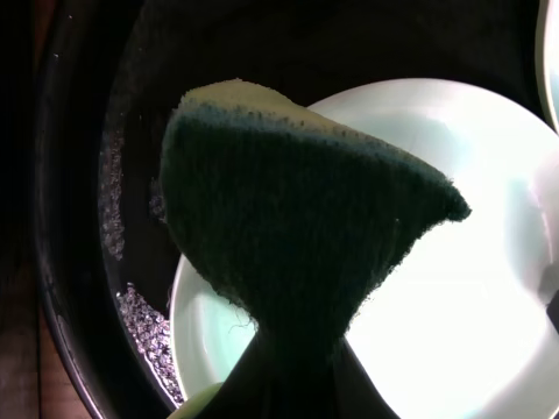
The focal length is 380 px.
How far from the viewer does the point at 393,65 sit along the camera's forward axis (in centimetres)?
15.0

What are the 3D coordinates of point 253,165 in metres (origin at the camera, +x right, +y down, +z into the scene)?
(-0.005, -0.008, 0.071)

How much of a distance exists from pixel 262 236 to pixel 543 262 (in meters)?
0.16

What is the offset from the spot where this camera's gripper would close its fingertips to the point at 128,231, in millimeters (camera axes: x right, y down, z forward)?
(-63, -25, 55)

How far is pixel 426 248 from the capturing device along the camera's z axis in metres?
0.17

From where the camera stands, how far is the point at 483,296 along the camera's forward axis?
0.17 meters

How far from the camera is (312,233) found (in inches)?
2.82

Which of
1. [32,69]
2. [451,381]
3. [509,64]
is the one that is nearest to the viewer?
[32,69]

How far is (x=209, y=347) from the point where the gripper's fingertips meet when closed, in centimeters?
7.8

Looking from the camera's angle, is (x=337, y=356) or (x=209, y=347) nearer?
(x=337, y=356)

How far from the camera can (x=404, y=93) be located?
141 mm

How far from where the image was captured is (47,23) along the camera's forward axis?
5.20 inches

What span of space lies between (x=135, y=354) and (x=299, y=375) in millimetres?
109

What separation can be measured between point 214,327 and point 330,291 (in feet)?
0.33

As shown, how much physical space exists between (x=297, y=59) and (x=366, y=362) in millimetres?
135

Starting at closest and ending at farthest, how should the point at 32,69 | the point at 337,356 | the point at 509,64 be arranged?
the point at 337,356
the point at 32,69
the point at 509,64

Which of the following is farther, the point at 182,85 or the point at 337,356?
the point at 182,85

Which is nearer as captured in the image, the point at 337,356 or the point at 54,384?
the point at 337,356

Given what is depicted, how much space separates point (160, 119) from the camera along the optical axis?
0.471 feet

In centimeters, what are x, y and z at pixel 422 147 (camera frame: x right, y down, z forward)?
(5.9, -2.6, 15.4)

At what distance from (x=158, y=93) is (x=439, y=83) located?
4.10 inches

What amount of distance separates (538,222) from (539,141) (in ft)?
0.13

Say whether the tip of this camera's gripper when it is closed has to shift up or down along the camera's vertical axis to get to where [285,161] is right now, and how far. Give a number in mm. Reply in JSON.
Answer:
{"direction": "up", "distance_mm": 43}

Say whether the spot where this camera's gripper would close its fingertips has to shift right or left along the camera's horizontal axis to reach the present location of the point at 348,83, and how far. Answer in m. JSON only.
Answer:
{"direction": "right", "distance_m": 0.024}

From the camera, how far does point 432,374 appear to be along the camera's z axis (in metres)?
0.17

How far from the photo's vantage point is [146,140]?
14.5 centimetres

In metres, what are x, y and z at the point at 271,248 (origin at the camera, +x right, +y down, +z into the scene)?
(-0.001, 0.007, 0.072)
